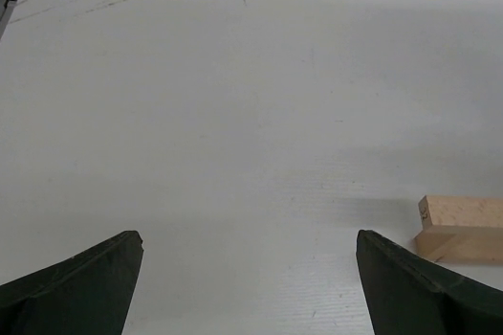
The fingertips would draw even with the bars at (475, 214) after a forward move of 78 millimetres.
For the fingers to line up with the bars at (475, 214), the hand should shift 162 millimetres to the right.
